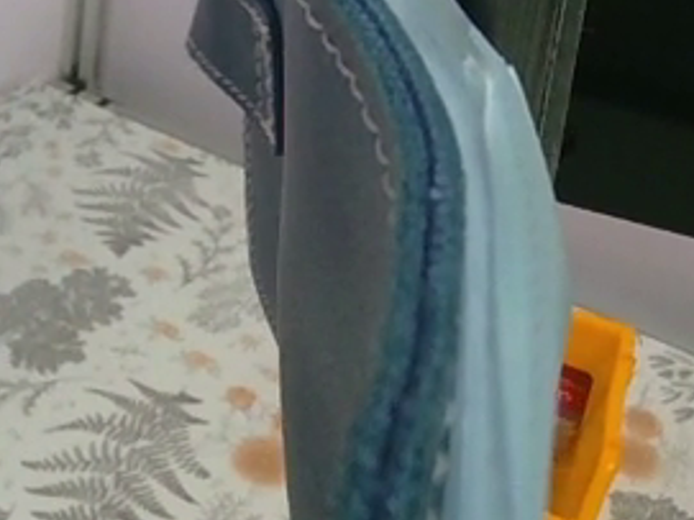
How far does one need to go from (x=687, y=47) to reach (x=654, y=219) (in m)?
0.03

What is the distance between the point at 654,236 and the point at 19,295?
1.641 ft

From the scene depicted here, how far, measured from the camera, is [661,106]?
0.16 meters

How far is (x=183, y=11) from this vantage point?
0.98m

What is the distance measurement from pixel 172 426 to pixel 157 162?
306mm

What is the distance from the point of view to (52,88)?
3.235ft

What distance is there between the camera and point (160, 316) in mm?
764

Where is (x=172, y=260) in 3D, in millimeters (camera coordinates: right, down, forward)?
(-125, 0, 818)

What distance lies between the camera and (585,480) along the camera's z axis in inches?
24.57

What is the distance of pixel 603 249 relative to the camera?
929mm

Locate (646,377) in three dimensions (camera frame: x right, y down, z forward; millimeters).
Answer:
(225, 88, 817)

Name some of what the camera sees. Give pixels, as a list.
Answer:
- holder [380, 321]
- red card [577, 393]

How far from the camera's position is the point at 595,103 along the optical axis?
163 millimetres

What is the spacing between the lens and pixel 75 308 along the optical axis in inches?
29.65
